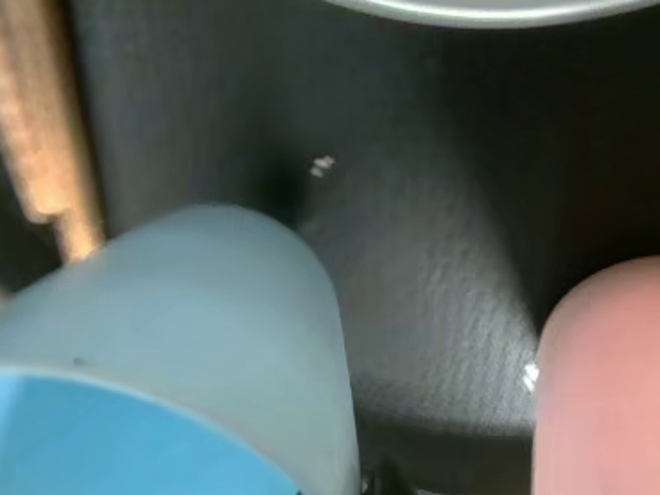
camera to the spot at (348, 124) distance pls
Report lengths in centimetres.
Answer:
14.3 centimetres.
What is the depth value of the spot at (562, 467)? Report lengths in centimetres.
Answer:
11.5 centimetres.
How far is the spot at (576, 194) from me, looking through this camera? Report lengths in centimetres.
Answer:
14.1 centimetres.
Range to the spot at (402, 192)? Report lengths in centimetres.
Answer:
15.0 centimetres.
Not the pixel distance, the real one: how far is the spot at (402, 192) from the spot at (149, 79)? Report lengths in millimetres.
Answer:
69 millimetres.
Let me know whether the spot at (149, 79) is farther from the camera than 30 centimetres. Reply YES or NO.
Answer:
NO.
